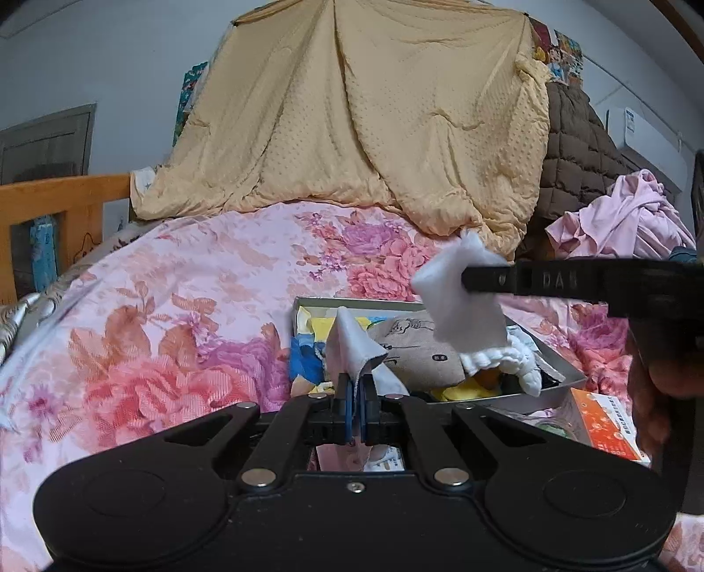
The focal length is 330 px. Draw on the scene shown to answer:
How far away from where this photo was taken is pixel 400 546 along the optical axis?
0.042 m

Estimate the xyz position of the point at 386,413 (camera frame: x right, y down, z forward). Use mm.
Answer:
(10, 37, 107)

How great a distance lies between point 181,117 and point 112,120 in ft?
1.230

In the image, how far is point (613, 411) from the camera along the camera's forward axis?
274 mm

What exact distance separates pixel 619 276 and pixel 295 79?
106.5 cm

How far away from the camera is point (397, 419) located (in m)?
0.102

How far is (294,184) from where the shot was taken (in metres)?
0.781

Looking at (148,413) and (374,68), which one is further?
(374,68)

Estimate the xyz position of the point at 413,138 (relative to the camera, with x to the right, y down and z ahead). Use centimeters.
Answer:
(18.5, -52.8, 95.0)

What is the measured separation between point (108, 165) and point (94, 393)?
1.415 m

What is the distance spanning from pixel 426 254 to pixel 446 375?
50.0 centimetres

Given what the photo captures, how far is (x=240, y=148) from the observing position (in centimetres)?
87.1

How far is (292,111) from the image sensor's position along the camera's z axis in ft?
2.742

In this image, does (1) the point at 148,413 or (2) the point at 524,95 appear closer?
(1) the point at 148,413

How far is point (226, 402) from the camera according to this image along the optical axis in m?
0.226

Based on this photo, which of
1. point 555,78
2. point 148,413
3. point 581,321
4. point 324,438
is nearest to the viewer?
point 324,438

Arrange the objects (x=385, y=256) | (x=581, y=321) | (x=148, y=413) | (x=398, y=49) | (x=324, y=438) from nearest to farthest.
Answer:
(x=324, y=438) < (x=148, y=413) < (x=581, y=321) < (x=385, y=256) < (x=398, y=49)

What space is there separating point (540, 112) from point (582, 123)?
0.160m

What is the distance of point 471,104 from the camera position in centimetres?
95.7

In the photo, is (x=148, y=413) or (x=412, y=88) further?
(x=412, y=88)

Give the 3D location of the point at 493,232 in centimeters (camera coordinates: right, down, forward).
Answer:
(36.6, -19.0, 80.6)

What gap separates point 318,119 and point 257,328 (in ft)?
2.536

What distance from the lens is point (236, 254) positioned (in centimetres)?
56.5
